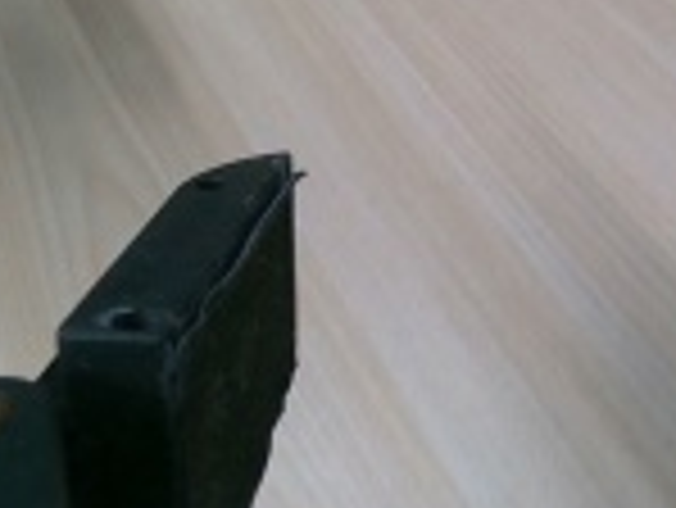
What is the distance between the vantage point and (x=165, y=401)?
0.07 m

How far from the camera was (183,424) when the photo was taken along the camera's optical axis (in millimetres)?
72

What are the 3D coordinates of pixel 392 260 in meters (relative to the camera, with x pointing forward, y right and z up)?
(0.196, 0.011, -0.001)

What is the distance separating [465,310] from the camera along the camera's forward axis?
18.3 centimetres

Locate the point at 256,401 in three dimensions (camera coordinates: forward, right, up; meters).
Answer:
(0.088, -0.007, -0.012)

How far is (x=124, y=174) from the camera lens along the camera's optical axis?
247 millimetres

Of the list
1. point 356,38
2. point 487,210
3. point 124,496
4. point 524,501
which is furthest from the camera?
point 356,38

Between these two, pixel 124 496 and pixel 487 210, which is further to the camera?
pixel 487 210

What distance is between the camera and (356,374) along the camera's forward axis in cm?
18.9

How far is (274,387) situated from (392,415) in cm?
9.0

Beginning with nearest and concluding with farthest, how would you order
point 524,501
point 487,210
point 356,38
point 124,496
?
point 124,496 → point 524,501 → point 487,210 → point 356,38

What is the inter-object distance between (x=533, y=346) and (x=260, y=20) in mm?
121

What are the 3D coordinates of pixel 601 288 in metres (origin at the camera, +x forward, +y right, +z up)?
(0.171, 0.046, -0.006)

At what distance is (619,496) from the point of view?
154mm

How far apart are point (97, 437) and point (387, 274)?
0.12 meters

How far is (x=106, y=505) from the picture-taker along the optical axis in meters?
0.07

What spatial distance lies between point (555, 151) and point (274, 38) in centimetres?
8.7

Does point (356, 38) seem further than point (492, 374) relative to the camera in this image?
Yes

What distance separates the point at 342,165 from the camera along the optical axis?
0.704 ft

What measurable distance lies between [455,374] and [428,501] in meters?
0.02

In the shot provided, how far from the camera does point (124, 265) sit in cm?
8.1

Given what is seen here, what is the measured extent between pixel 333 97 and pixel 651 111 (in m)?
0.07

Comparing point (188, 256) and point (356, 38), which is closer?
point (188, 256)
